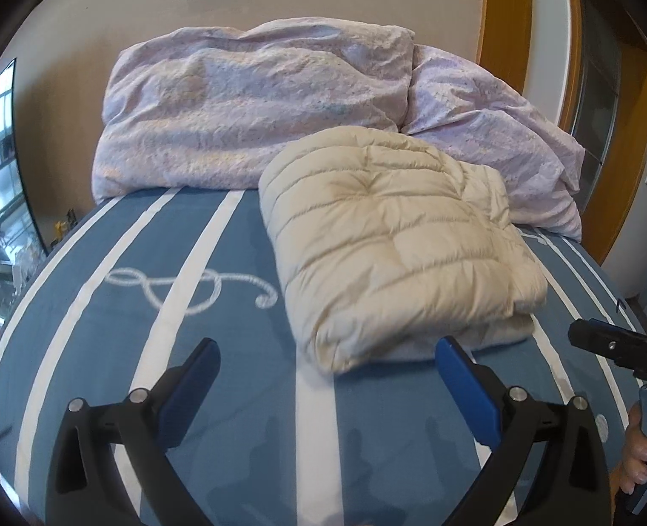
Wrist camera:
the surface at x=374, y=217 → the surface at x=173, y=314 length (cm) = 19.7
the surface at x=257, y=55 distance from the surface at x=373, y=55 (cm) = 20.4
estimated depth of the surface at x=373, y=55 (cm) = 35.5
range to the surface at x=257, y=55 (cm) = 33.3
estimated depth of the surface at x=374, y=217 (cm) = 20.2
the surface at x=173, y=314 depth value (cm) = 20.8
